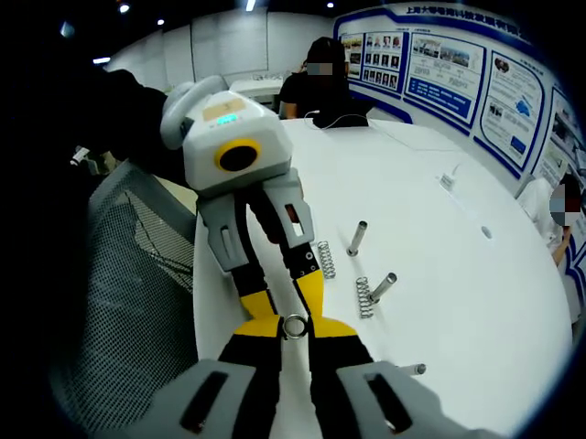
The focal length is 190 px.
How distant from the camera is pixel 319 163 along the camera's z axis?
0.430 meters

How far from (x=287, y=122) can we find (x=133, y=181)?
23.24 inches

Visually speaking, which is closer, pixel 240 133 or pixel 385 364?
pixel 385 364

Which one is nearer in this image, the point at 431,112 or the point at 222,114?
the point at 222,114

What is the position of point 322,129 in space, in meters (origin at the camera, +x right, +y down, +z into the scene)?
(0.090, -0.331, 0.597)

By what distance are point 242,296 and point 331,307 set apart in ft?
0.398

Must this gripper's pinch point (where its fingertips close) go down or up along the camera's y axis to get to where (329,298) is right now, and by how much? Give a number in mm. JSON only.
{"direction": "down", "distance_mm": 25}

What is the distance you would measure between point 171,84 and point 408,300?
4.546 meters

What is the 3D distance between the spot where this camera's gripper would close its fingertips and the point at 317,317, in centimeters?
1.8

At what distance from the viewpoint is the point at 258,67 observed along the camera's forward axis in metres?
2.880

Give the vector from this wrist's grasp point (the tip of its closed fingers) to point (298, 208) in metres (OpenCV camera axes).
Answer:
(-0.003, -0.075, 0.022)

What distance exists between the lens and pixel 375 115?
2.661 m

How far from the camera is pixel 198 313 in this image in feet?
0.652

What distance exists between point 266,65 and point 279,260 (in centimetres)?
429.5

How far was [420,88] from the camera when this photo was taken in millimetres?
1610

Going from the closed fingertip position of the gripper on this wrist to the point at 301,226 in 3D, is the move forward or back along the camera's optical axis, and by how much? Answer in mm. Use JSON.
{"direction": "forward", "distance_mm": 19}

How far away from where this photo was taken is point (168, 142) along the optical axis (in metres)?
0.096

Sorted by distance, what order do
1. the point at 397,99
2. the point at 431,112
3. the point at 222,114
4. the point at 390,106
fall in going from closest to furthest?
the point at 222,114 < the point at 431,112 < the point at 397,99 < the point at 390,106

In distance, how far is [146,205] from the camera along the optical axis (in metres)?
0.222

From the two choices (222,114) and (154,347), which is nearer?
(222,114)

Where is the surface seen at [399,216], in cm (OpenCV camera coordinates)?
(18.7, -1.8, 31.5)

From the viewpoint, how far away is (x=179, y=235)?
28.3 cm

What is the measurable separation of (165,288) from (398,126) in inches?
39.16

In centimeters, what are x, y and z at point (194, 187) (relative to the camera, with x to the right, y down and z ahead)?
(-7.0, -2.6, 11.8)

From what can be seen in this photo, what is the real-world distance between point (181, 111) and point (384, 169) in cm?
44.6

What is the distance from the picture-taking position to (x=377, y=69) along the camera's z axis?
2.153m

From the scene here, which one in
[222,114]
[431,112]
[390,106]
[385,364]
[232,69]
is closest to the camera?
[385,364]
